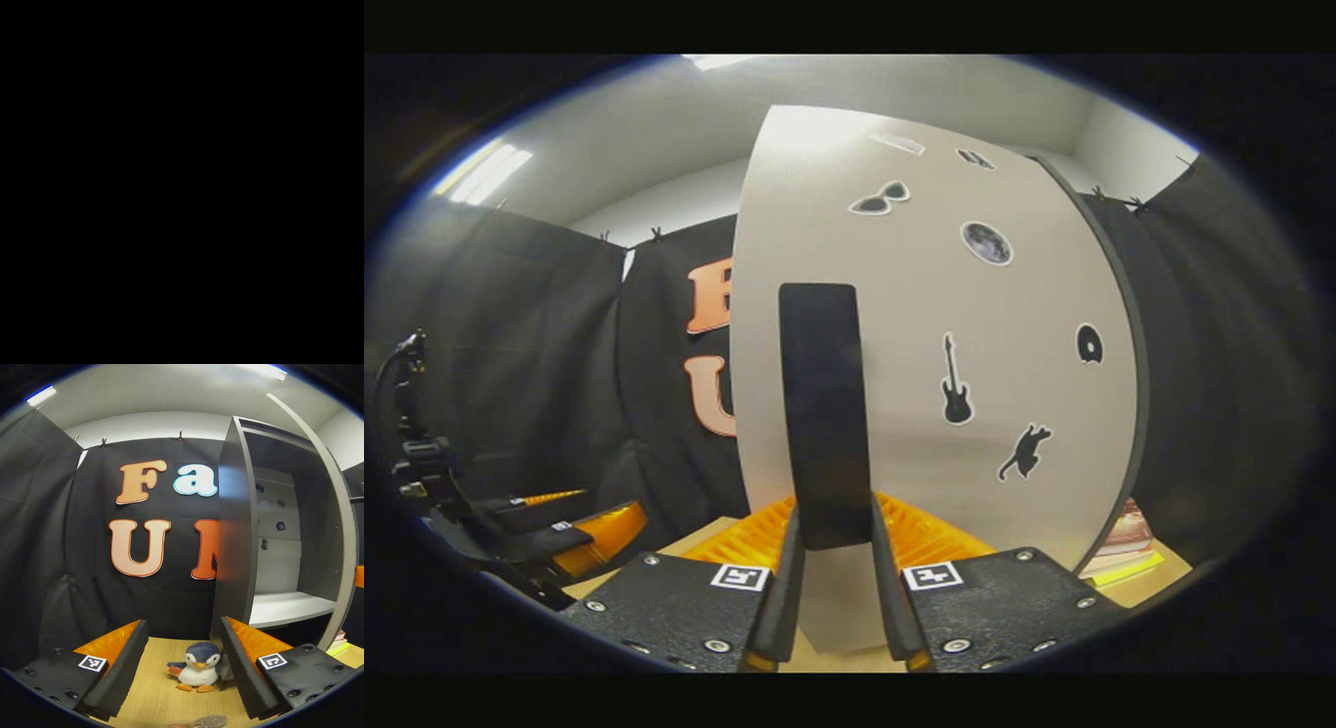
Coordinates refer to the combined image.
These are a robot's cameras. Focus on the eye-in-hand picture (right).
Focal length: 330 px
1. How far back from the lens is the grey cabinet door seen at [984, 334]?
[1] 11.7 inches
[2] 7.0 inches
[2] 7.0 inches
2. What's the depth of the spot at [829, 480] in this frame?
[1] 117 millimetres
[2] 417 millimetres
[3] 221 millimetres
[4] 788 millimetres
[1] 117 millimetres
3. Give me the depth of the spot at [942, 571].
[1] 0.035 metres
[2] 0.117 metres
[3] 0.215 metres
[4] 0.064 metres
[4] 0.064 metres
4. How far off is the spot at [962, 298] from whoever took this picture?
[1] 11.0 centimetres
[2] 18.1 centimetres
[2] 18.1 centimetres
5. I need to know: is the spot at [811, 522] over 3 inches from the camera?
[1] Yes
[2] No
[1] Yes
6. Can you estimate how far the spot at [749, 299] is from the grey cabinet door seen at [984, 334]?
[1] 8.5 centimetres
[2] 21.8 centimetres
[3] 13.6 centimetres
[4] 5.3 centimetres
[3] 13.6 centimetres
